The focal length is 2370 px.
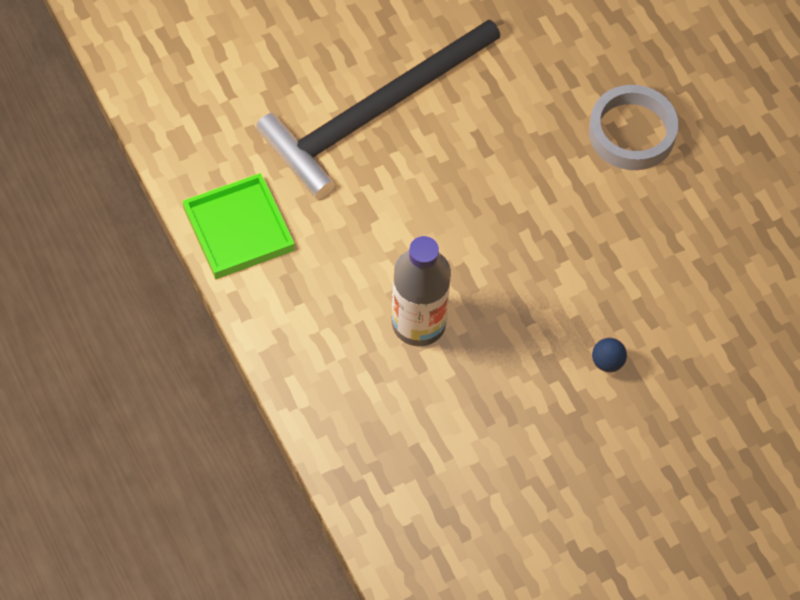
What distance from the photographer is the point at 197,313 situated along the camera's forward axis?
356.1 cm

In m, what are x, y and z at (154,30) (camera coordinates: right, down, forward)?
(-0.278, -0.306, 2.683)

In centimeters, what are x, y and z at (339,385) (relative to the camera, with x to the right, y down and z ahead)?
(-6.3, 9.0, 248.3)

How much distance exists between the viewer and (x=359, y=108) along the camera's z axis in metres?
2.612

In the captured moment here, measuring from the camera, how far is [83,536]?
3390 mm

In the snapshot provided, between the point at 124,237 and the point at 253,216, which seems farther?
the point at 124,237

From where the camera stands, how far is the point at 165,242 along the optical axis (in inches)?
142.35

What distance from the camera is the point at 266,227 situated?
2.565 meters

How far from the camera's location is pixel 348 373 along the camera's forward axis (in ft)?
8.168

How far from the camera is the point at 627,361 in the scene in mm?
2504

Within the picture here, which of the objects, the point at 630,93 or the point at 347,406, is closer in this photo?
the point at 347,406

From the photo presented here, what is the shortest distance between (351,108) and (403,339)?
0.926 feet

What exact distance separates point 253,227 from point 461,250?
0.227 m

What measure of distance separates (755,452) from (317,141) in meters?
0.583

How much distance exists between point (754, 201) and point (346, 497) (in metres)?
0.569

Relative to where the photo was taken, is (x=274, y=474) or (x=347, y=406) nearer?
(x=347, y=406)

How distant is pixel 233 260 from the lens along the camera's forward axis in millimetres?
2545
